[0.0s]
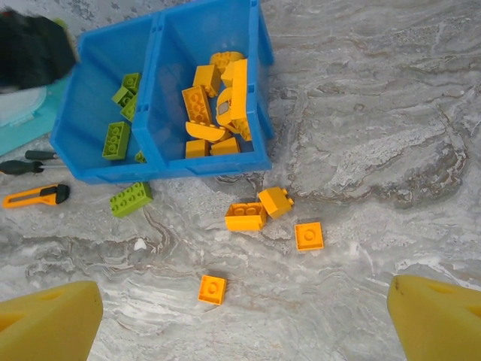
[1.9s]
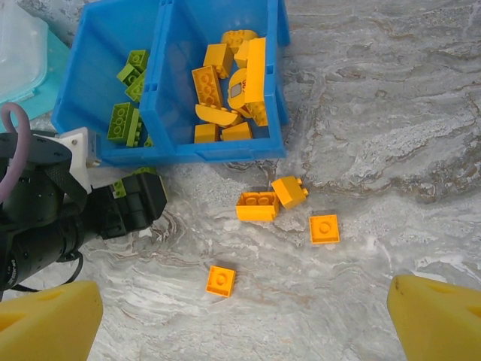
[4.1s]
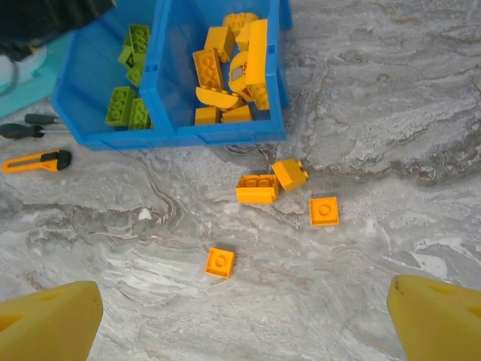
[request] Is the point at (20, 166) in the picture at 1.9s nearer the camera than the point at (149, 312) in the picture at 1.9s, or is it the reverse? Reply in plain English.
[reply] Should be the point at (20, 166) in the picture at 1.9s.
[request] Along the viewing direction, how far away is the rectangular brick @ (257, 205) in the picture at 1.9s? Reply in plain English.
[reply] I'd say 35.0 cm.
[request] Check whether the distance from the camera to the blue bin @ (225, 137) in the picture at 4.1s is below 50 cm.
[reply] Yes.
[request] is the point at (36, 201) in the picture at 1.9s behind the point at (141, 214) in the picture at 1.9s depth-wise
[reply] No.
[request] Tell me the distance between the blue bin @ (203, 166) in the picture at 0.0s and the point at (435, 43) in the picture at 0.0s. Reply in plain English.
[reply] Estimated: 36.4 cm.
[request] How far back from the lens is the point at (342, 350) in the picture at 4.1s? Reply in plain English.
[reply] Depth: 30.7 cm.
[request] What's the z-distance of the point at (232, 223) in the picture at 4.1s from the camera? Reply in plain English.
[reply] The depth is 38.3 cm.
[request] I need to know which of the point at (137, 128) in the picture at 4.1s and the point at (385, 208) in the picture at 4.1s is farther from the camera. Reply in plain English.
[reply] The point at (137, 128) in the picture at 4.1s is further.
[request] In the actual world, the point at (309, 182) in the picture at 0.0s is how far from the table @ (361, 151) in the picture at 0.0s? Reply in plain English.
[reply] Looks like 7.9 cm.
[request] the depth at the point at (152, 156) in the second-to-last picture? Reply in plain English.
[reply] I'd say 39.6 cm.
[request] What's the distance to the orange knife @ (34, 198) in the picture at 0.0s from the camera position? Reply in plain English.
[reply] I'd estimate 52.7 cm.
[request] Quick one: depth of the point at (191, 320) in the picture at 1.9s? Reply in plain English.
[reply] The camera is 36.7 cm from the point at (191, 320) in the picture at 1.9s.
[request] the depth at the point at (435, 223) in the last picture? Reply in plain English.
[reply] Estimated at 31.5 cm.
